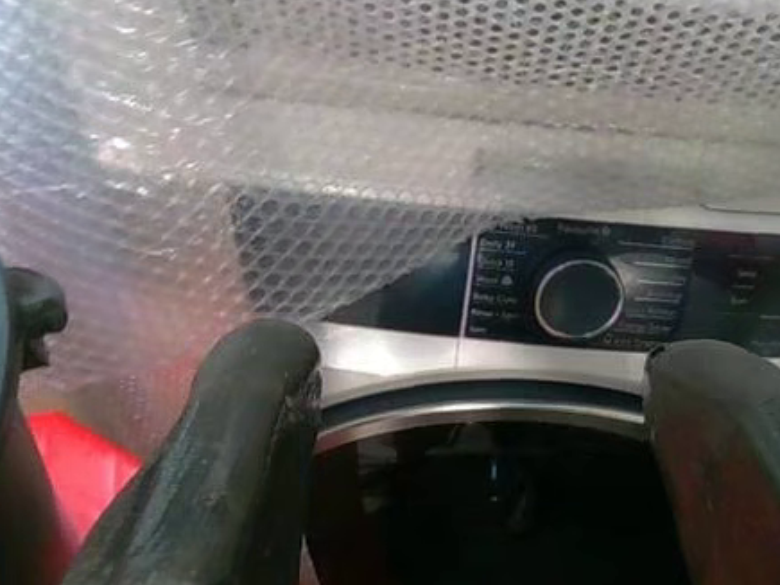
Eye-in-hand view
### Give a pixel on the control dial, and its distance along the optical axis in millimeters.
(580, 298), 398 mm

